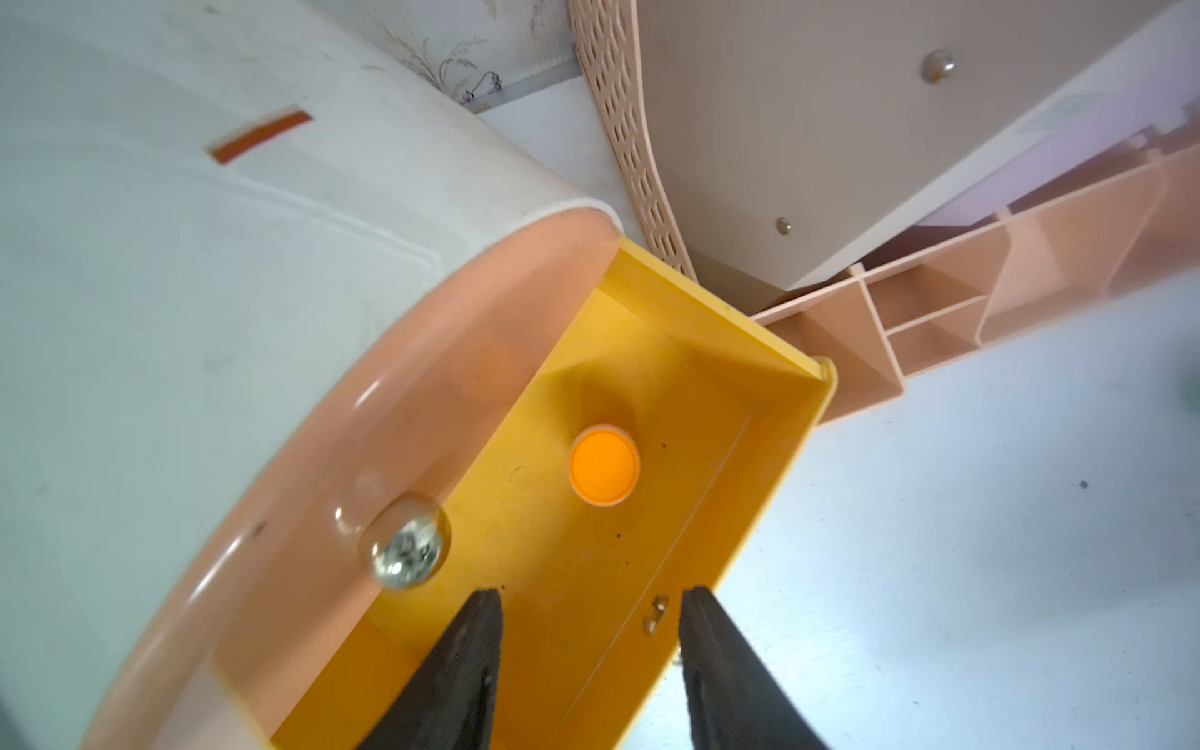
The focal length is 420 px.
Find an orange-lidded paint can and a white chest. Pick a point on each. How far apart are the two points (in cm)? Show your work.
Orange-lidded paint can: at (604, 465), depth ≈ 18.8 cm
White chest: at (195, 259), depth ≈ 8.5 cm
Difference in the image plane ≈ 10.5 cm
Depth difference = 18.8 − 8.5 = 10.3 cm
Total distance = √(difference in the image plane² + depth difference²) = √(10.5² + 10.3²) = 14.7 cm
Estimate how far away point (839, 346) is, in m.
0.259
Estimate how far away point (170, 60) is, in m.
0.106
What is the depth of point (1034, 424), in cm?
29.7
